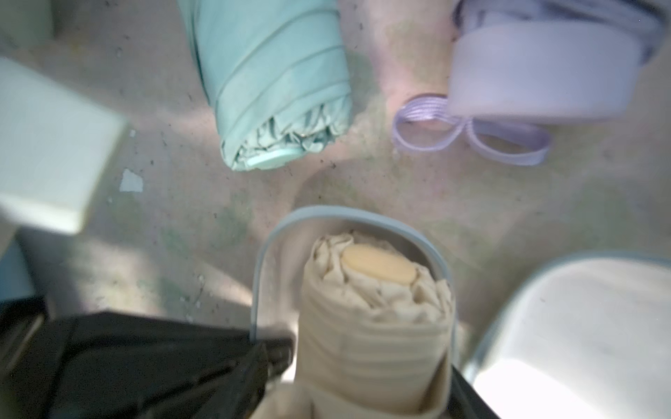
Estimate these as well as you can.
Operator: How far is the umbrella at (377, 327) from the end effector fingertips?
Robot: Distance is 0.042 m.
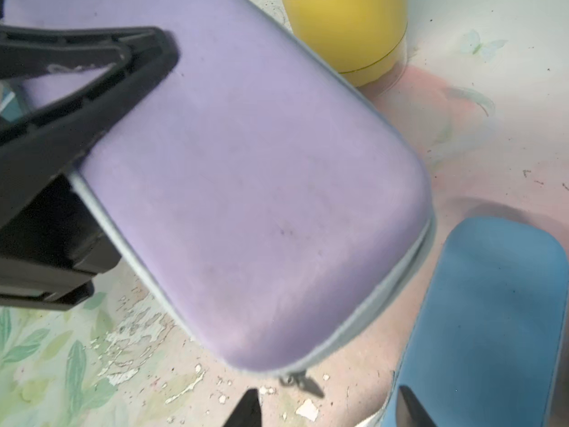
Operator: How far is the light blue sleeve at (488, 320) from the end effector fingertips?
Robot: Distance is 0.139 m.
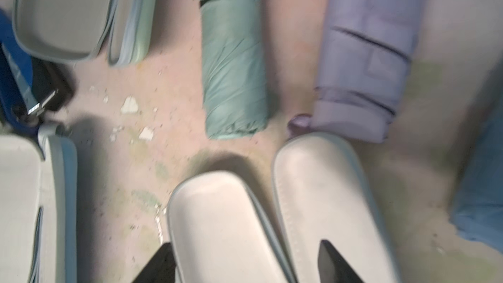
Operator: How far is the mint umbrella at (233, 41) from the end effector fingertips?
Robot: Distance is 0.145 m.
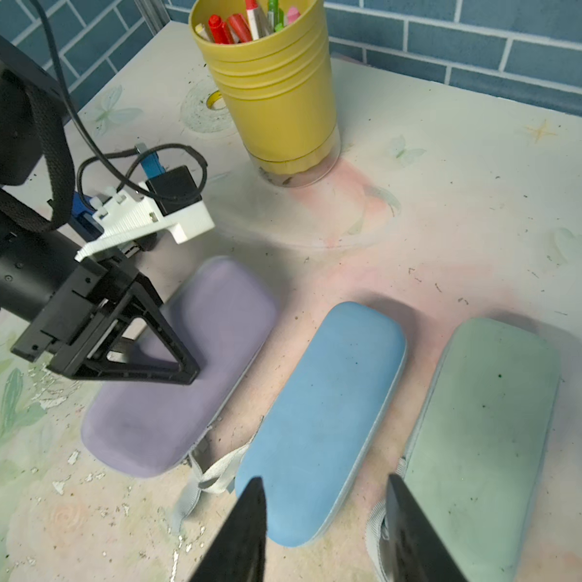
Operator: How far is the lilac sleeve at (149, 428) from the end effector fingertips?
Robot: Distance is 0.191 m.
